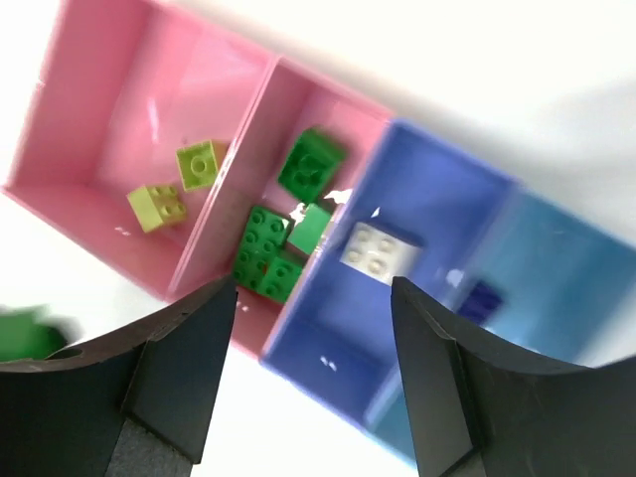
Question: what is distance of the large pink tray near column 120, row 110 to the camera
Answer in cm. Roughly is fine. Digits only.
Answer: 33

Question: what is distance of the beige brick near column 380, row 249 to the camera
Answer in cm. Roughly is fine. Digits only.
Answer: 26

Question: what is distance of the spot at pixel column 475, row 351 to the camera
Answer in cm. Roughly is fine. Digits only.
Answer: 8

